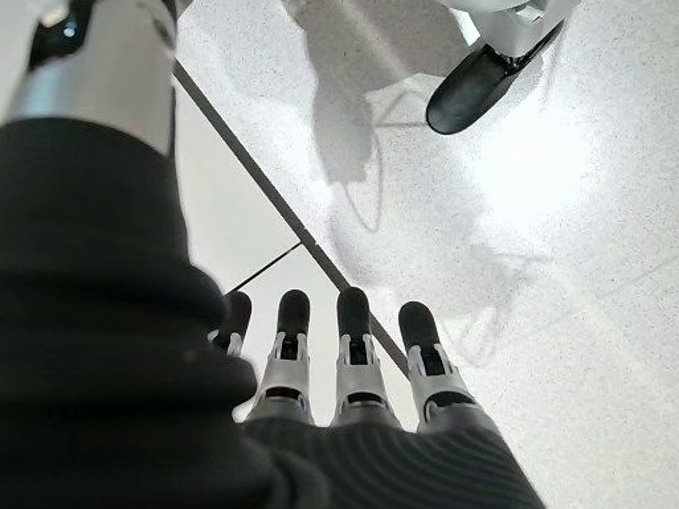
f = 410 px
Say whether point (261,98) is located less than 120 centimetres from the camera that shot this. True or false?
True.
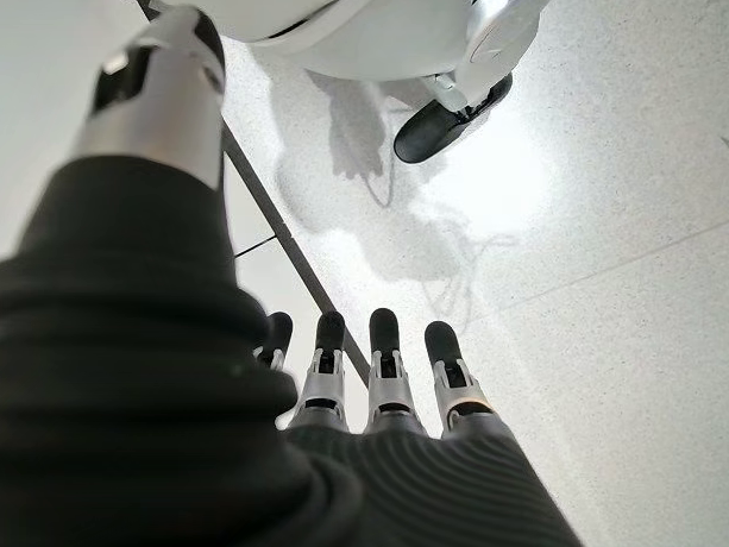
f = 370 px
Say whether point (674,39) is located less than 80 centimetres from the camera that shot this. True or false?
True.
